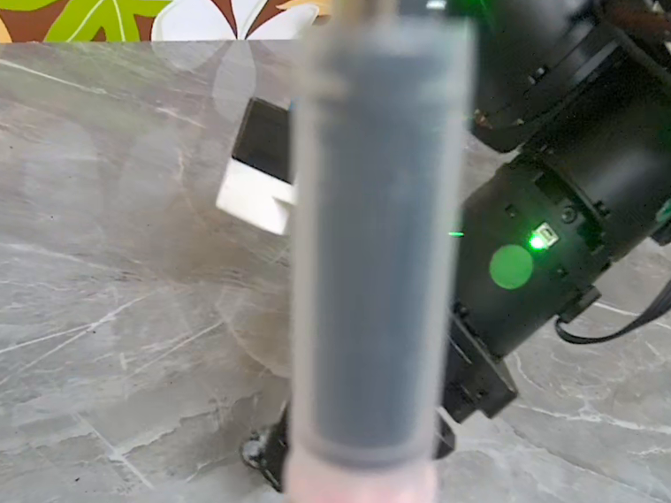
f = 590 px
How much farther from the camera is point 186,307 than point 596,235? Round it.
13 cm, approximately.

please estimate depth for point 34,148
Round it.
Somewhere near 41 cm.

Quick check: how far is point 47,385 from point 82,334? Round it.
About 4 cm apart.

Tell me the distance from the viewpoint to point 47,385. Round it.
It's about 27 cm away.

